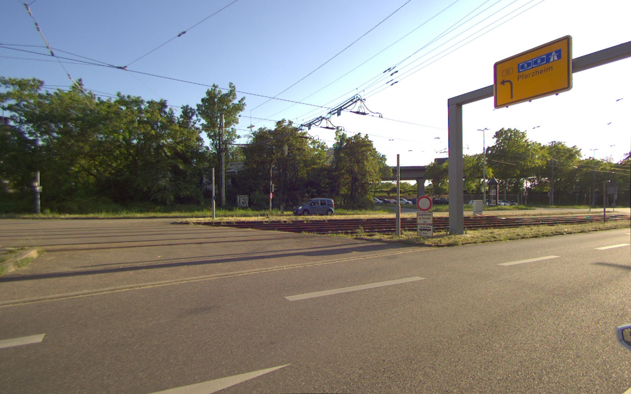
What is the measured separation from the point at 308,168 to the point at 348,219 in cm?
2887

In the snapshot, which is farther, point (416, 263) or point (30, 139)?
point (30, 139)

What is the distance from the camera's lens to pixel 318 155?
5722 centimetres

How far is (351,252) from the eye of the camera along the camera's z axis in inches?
383

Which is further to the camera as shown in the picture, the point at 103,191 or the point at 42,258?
the point at 103,191

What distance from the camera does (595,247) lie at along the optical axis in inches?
419

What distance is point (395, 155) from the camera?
1315 cm

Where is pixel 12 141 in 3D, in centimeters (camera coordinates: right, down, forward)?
(-3240, -589, 3438)

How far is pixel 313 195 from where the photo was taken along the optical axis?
1681 inches

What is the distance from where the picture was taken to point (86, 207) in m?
28.6

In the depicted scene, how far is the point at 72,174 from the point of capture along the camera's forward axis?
31.1 metres

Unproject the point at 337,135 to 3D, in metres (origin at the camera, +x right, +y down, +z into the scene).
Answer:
(2.80, -8.81, 46.60)

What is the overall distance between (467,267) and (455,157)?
806 cm

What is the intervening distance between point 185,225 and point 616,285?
1557 centimetres

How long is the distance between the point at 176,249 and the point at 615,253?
12.7 metres

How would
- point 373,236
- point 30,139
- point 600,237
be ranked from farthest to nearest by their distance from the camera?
point 30,139 > point 600,237 > point 373,236

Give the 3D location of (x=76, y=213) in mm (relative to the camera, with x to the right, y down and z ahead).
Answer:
(-19500, 1127, 26101)

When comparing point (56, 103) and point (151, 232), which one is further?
point (56, 103)

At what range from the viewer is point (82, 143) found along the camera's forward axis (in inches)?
1128

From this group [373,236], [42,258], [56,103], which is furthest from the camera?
[56,103]

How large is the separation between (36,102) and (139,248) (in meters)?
37.1

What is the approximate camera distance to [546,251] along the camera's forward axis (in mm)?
9837

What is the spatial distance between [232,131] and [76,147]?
52.9ft
